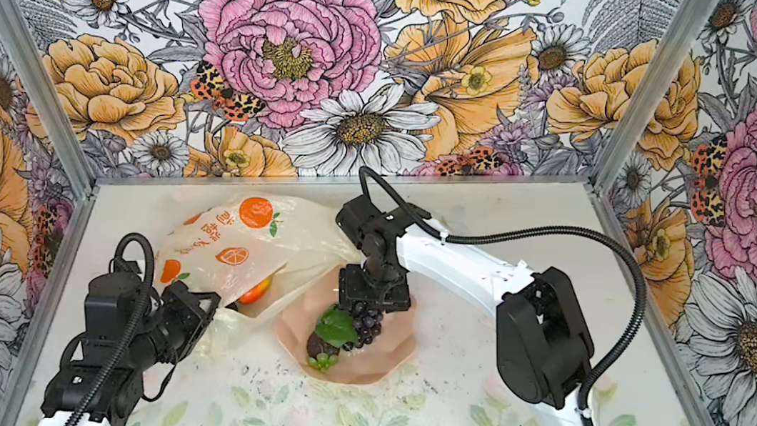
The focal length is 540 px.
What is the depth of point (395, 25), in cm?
100.6
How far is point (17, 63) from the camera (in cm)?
100.8
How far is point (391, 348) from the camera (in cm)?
95.2
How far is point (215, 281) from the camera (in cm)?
88.1
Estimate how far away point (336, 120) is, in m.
1.167
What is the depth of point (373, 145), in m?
1.222
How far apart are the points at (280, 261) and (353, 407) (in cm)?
27.6
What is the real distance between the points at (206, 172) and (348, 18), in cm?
49.9
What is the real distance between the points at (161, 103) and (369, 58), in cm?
44.2
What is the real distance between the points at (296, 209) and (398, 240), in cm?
29.7
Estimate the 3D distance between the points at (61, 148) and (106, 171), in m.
0.118
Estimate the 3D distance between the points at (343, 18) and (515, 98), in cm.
40.5
